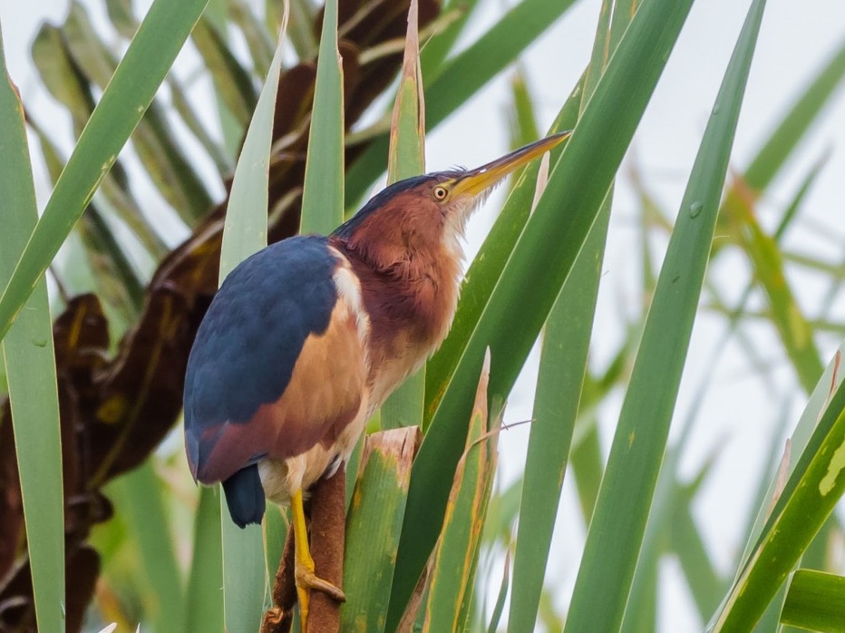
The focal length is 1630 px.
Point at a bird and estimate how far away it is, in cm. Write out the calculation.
Location: (325, 342)
Edge pixels: (223, 487), (568, 131)
Apparent size = √((568 − 223)² + (487 − 131)²) = 496 px
True size ≈ 20.1 cm
Depth = focal length × true size / apparent size = 1630 × 20.1 / 496 = 66.1 cm
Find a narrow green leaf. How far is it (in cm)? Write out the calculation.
Location: (490, 267)
Edge pixels: (422, 427), (580, 79)
Apparent size = √((580 − 422)² + (427 − 79)²) = 382 px
True size ≈ 15.3 cm
Depth = focal length × true size / apparent size = 1630 × 15.3 / 382 = 65.3 cm
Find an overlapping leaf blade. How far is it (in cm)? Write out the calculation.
Location: (234, 252)
Edge pixels: (238, 628), (284, 21)
Apparent size = √((284 − 238)² + (628 − 21)²) = 609 px
True size ≈ 25.2 cm
Depth = focal length × true size / apparent size = 1630 × 25.2 / 609 = 67.4 cm
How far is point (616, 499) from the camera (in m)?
0.549
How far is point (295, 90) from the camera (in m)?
0.837
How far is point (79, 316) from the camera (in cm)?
80.8
